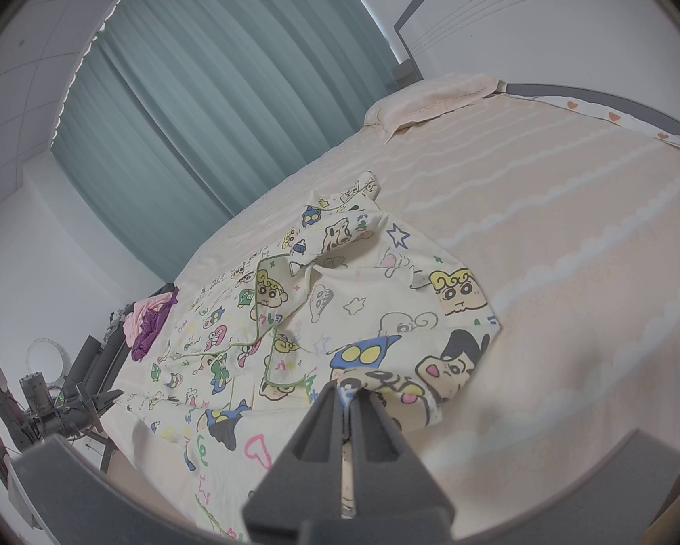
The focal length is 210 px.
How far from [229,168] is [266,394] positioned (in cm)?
179.2

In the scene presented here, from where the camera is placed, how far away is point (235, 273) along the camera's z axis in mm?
441

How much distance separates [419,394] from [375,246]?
161mm

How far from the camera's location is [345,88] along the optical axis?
1.155 metres

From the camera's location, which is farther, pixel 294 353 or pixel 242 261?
pixel 242 261

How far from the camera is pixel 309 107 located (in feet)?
3.989

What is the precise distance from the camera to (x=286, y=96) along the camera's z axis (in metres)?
1.154

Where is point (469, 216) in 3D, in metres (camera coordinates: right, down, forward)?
(0.131, -0.057, 0.188)

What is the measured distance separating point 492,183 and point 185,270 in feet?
4.942

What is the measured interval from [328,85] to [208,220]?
4.991 feet

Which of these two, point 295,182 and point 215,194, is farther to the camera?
point 215,194

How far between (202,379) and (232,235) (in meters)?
0.772

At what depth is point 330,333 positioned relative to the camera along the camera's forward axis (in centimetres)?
17.8

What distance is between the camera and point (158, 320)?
612 mm

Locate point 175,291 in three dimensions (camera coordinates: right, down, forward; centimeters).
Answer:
(-75.0, 8.7, 79.7)

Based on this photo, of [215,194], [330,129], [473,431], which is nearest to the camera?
[473,431]

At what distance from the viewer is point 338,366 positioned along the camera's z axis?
12.3cm

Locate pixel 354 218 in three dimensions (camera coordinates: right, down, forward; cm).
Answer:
(1.5, -5.5, 20.7)

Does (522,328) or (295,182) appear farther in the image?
(295,182)

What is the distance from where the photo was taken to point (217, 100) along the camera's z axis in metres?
1.110

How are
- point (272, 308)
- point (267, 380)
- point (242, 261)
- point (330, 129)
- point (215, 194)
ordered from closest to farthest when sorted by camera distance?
point (267, 380)
point (272, 308)
point (242, 261)
point (330, 129)
point (215, 194)

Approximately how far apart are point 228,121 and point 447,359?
1838 millimetres

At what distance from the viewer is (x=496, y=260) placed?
0.461ft
